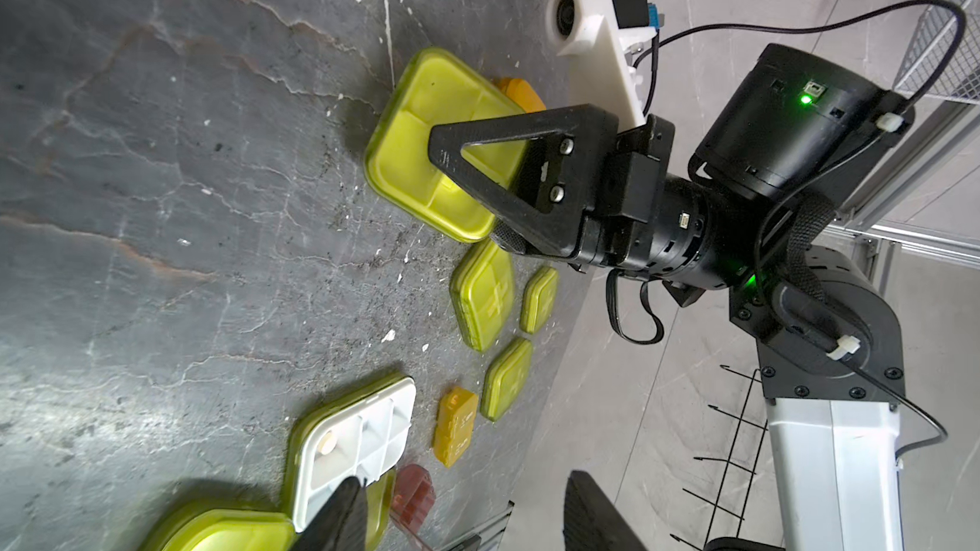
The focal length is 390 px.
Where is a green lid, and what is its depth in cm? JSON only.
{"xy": [507, 374], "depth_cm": 44.2}
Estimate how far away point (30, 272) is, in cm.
10.7
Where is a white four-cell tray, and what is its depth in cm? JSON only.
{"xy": [355, 445], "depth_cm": 22.8}
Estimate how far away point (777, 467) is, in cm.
25.5
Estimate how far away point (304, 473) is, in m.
0.207
